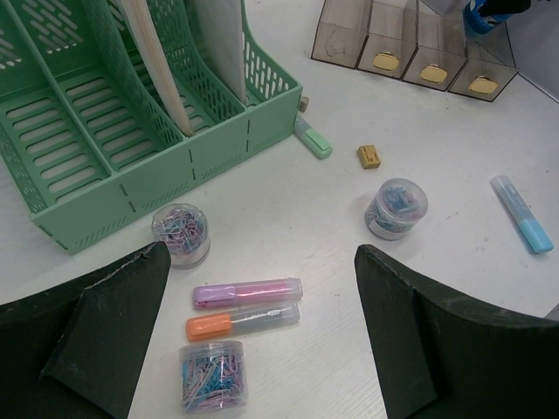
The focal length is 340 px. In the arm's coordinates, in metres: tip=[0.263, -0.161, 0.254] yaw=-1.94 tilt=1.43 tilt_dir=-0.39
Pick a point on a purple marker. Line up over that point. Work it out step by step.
Purple marker: at (249, 291)
Spot straight below the gripper: (243, 343)
Gap right in the picture ≈ 0.004 m
Gap up in the picture ≈ 0.055 m
Picture right, in the arm's axes = (cos(yaw), sin(yaw)) = (cos(-1.94), sin(-1.94)) = (-0.361, -0.933)
Picture up, in the arm's axes = (-sin(yaw), cos(yaw)) = (0.933, -0.361)
Move = gap right * picture right + gap up * picture up = 0.004 * (-0.361, -0.933) + 0.055 * (0.933, -0.361) = (0.050, -0.024) m
New position = tip + move = (0.263, -0.161) + (0.050, -0.024) = (0.313, -0.185) m
Length of the move = sqrt(0.050^2 + (-0.024)^2) = 0.055 m
Lined up before the move (within 0.02 m)? 0.055 >= 0.02, so no
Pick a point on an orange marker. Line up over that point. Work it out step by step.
Orange marker: at (240, 322)
Spot straight below the gripper: (243, 343)
Gap right in the picture ≈ -0.003 m
Gap up in the picture ≈ 0.024 m
Picture right, in the arm's axes = (cos(yaw), sin(yaw)) = (cos(-1.94), sin(-1.94)) = (-0.361, -0.933)
Picture up, in the arm's axes = (-sin(yaw), cos(yaw)) = (0.933, -0.361)
Move = gap right * picture right + gap up * picture up = -0.003 * (-0.361, -0.933) + 0.024 * (0.933, -0.361) = (0.023, -0.006) m
New position = tip + move = (0.263, -0.161) + (0.023, -0.006) = (0.286, -0.167) m
Length of the move = sqrt(0.023^2 + (-0.006)^2) = 0.024 m
Lined up before the move (within 0.02 m)? 0.024 >= 0.02, so no
